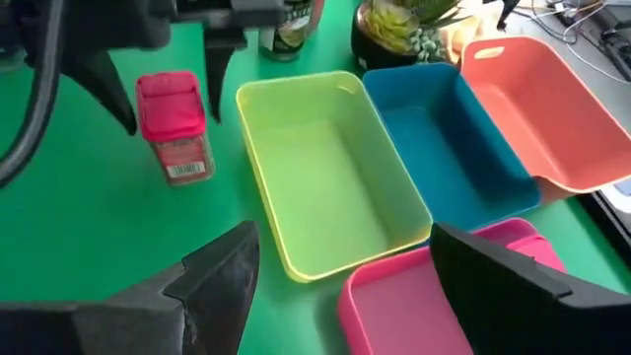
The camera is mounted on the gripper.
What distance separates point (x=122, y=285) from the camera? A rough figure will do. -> 25 cm
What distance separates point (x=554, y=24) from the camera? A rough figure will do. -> 238 cm
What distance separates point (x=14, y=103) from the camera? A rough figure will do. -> 31 cm
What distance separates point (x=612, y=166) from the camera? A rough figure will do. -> 36 cm
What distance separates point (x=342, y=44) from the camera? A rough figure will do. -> 44 cm
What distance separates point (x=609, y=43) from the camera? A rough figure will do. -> 236 cm
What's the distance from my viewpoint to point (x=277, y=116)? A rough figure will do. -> 34 cm
